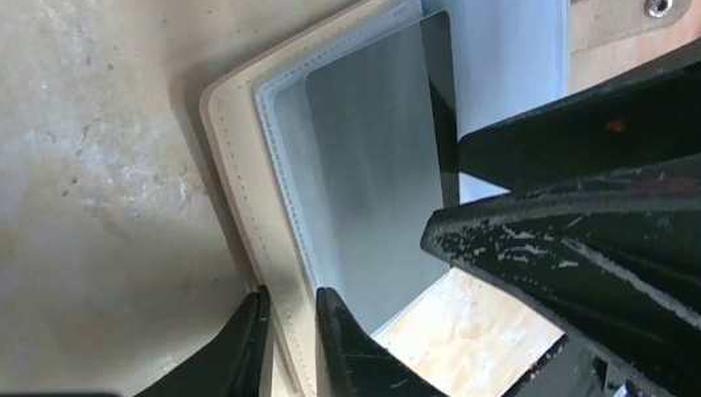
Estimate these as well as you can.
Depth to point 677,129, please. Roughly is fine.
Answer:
16 cm.
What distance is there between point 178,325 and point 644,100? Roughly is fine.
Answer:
13 cm.
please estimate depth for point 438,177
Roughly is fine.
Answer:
19 cm.
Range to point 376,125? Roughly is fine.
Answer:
16 cm.
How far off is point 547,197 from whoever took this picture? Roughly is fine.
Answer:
14 cm.
